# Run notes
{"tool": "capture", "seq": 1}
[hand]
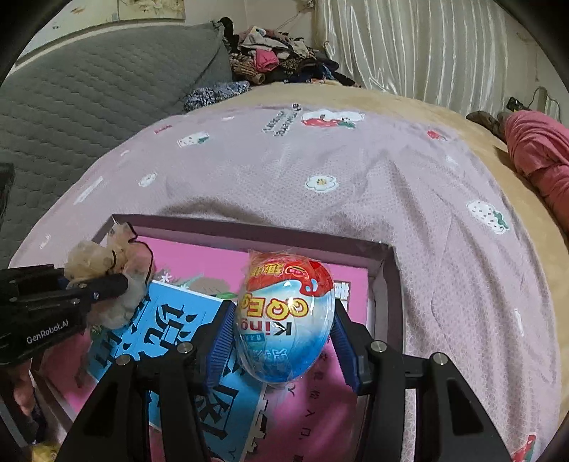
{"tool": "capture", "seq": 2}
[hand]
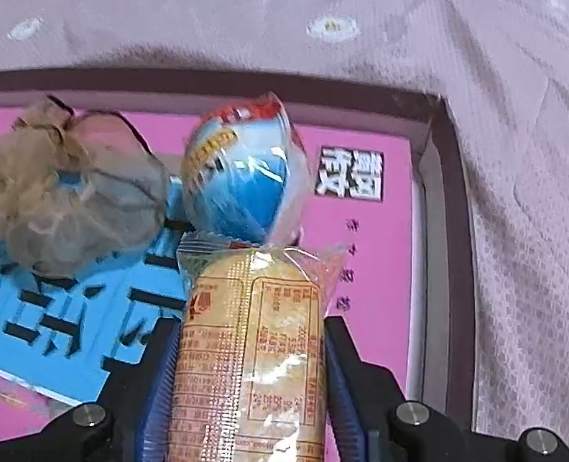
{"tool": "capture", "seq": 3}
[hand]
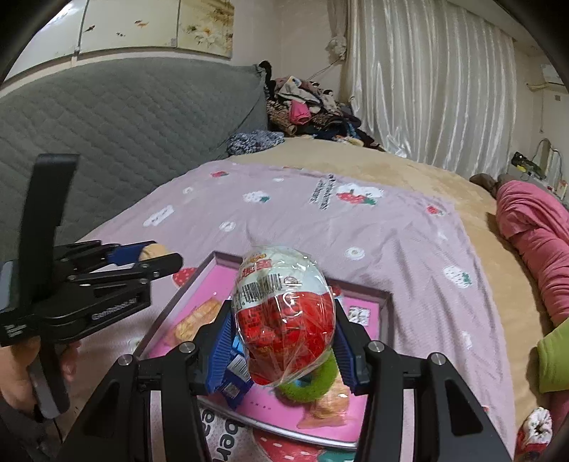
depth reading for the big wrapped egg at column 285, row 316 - 8.8 cm.
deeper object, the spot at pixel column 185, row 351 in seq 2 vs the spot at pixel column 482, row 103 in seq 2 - The spot at pixel column 482, row 103 in seq 2.
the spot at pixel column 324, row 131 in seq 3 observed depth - 152.0 cm.
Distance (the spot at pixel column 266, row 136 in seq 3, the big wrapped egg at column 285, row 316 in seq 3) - 131.1 cm.
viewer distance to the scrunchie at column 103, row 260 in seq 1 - 13.5 cm.
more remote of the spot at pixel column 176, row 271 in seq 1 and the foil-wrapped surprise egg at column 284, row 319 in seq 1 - The spot at pixel column 176, row 271 in seq 1.
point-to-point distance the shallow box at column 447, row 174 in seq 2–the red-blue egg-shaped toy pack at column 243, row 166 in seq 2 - 9.7 cm.
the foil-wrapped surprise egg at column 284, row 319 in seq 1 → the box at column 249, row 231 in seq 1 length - 10.2 cm.
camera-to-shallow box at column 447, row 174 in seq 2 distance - 18.9 cm.
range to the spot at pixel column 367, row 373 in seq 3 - 6.7 cm.
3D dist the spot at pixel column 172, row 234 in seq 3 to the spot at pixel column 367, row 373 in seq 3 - 48.3 cm.
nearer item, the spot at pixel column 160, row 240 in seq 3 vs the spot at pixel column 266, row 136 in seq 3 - The spot at pixel column 160, row 240 in seq 3.
